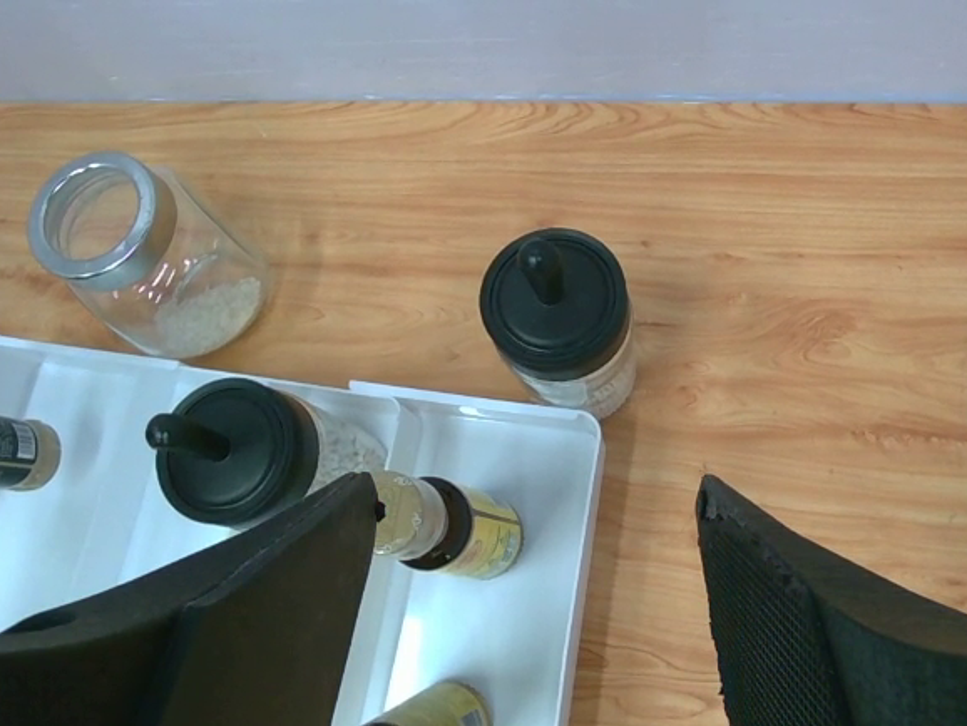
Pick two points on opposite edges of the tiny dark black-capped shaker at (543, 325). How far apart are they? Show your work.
True size ≈ 6.0 cm
Edges: (487, 330), (630, 318)
Apparent size = √((630 − 487)² + (330 − 318)²) = 144 px
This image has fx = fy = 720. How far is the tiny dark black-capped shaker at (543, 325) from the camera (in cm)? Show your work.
Depth = focal length × true size / apparent size = 720 × 6.0 / 144 = 30.0 cm
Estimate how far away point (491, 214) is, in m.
0.434
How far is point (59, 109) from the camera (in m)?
0.501
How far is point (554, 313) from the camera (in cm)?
29.5
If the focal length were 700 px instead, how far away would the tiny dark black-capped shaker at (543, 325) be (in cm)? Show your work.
Depth = focal length × true size / apparent size = 700 × 6.0 / 144 = 29.2 cm
